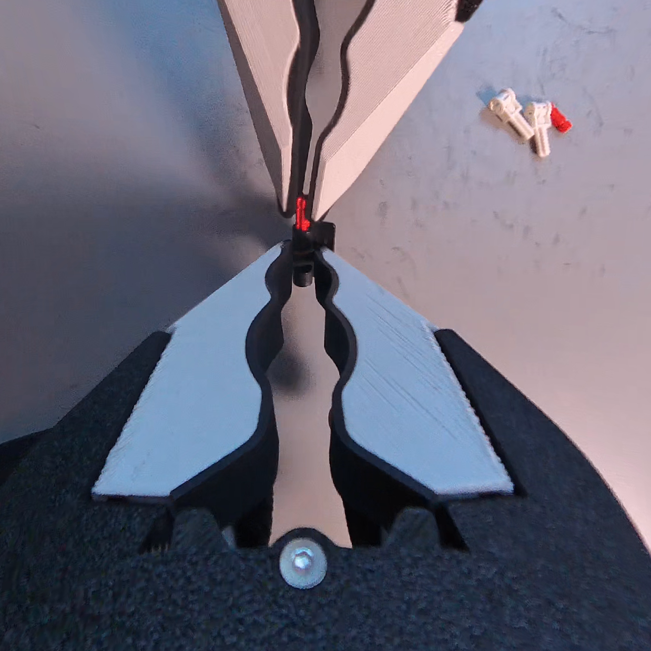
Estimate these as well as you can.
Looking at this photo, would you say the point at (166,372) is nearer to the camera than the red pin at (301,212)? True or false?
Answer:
true
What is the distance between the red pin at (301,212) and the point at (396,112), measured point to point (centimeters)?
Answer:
Around 4.2 cm, point to point.
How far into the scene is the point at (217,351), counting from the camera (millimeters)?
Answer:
About 90 mm.
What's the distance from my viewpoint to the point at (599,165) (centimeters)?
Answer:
It's about 19.0 cm away.
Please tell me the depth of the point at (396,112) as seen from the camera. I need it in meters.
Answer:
I'd estimate 0.109 m.
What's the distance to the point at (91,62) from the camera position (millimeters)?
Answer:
That's 150 mm.
